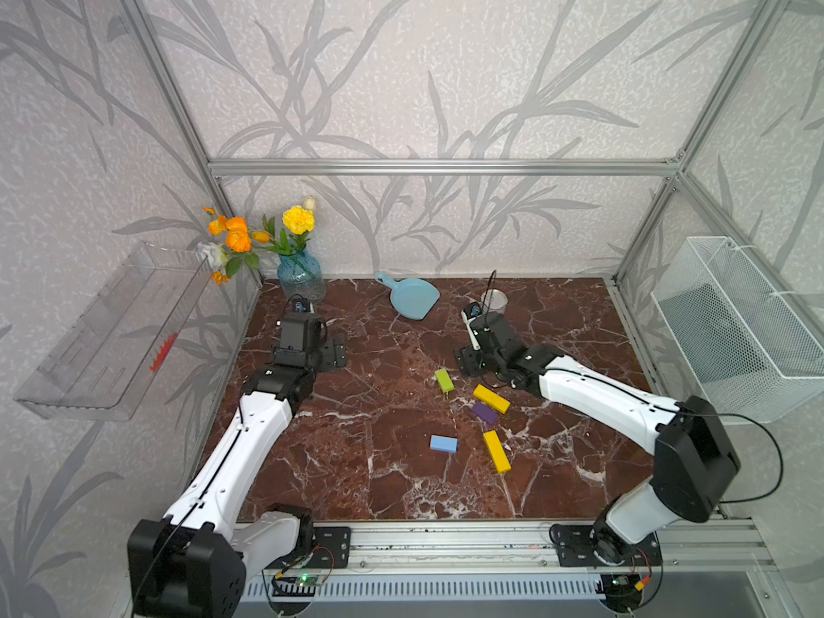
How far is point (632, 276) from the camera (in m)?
1.218
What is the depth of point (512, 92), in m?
0.855
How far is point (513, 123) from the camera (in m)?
0.907
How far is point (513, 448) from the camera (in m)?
0.882
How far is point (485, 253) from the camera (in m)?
1.216
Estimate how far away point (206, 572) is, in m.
0.378
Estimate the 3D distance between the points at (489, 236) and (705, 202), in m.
0.535
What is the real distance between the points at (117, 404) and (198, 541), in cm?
28.9
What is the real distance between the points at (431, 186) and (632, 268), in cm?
69.9
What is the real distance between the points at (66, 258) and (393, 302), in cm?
71.8
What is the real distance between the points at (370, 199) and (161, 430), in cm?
74.8
